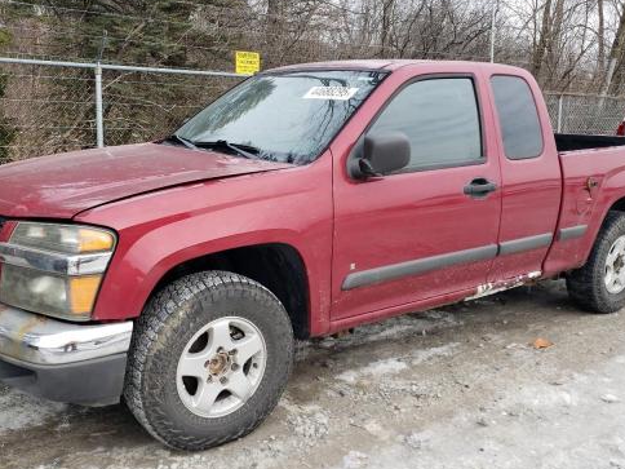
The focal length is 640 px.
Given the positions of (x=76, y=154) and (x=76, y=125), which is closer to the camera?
(x=76, y=154)

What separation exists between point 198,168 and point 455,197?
1474 mm

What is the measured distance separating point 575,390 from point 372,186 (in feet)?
5.47

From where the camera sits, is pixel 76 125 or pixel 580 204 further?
pixel 76 125

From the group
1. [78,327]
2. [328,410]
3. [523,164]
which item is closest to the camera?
[78,327]

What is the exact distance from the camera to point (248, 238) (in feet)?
9.36

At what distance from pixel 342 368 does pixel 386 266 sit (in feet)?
2.61

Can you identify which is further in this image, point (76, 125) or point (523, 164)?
point (76, 125)

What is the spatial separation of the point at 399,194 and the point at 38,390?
1.94 m

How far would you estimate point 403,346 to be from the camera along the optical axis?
420 centimetres

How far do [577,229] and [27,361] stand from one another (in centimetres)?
361

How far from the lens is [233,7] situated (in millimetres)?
10960

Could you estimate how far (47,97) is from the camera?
24.3 ft

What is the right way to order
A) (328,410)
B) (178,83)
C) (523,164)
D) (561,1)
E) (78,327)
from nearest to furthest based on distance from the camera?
1. (78,327)
2. (328,410)
3. (523,164)
4. (178,83)
5. (561,1)

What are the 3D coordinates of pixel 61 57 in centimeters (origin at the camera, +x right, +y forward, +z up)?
(-359, 920, 253)

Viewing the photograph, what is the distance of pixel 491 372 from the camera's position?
12.6 ft

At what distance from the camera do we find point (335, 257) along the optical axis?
3.18m

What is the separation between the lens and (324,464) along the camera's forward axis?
111 inches

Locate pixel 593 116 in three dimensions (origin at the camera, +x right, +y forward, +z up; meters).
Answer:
(5.88, 13.51, 2.46)

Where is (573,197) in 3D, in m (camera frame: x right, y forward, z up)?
(1.78, 4.38, 0.25)

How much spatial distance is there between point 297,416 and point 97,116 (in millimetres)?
4502

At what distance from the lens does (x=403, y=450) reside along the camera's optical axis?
294cm

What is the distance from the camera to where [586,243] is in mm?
4637
